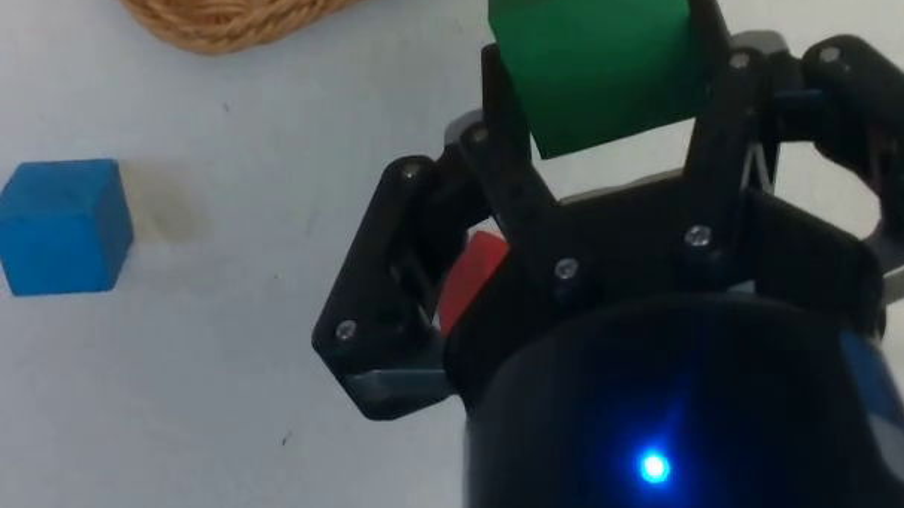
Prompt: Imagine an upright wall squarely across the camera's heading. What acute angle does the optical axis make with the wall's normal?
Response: 53°

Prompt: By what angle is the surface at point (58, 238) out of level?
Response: 1°

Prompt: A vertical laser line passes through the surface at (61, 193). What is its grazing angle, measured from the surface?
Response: 1°

